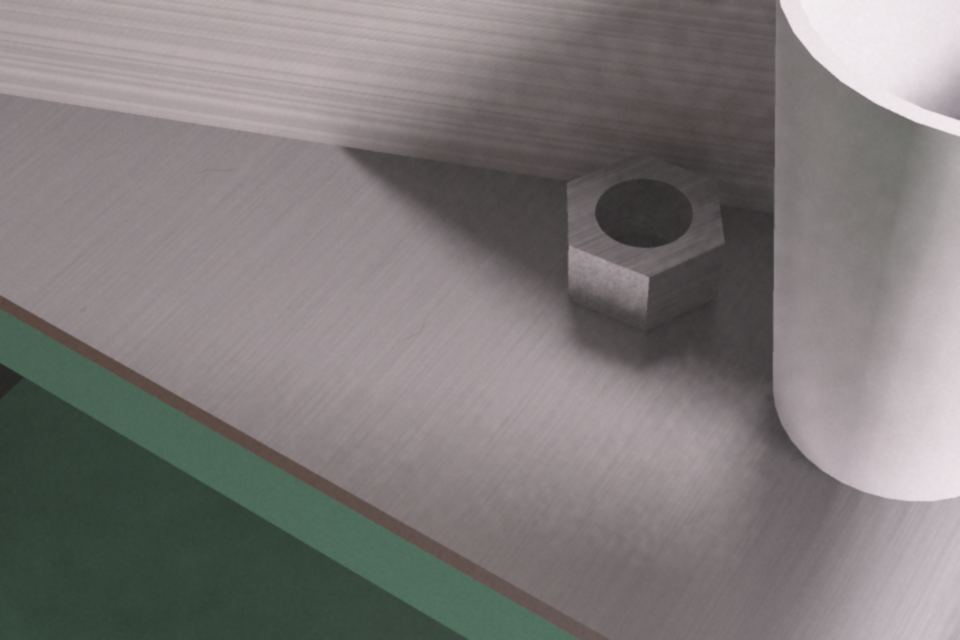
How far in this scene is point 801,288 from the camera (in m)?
0.248

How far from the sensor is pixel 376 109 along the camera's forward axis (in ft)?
1.099

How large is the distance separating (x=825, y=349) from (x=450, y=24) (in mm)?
112

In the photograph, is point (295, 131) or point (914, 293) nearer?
point (914, 293)

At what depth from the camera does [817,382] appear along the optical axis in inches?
10.28

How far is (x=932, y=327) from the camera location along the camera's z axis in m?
0.230

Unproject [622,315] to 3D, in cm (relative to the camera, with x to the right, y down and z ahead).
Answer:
(3.0, -0.1, 30.6)

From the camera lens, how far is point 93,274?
32.2cm

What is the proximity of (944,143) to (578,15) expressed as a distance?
0.117 meters

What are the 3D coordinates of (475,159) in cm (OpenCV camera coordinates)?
(-0.1, -3.8, 33.9)

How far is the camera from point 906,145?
0.202 m

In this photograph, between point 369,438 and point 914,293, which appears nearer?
point 914,293

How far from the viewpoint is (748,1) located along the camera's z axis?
0.938ft

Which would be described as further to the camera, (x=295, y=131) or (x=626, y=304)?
(x=295, y=131)

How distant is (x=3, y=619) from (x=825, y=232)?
0.883m

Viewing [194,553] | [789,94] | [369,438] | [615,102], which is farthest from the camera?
[194,553]

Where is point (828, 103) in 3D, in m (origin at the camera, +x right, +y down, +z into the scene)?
(0.051, -0.031, 0.210)

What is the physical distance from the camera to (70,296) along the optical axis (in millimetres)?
318

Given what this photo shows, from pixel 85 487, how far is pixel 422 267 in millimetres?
805

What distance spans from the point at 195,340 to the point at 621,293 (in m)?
0.091

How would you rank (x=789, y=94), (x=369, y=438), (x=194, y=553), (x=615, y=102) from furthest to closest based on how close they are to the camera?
(x=194, y=553) → (x=615, y=102) → (x=369, y=438) → (x=789, y=94)

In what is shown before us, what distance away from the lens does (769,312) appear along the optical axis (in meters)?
0.307
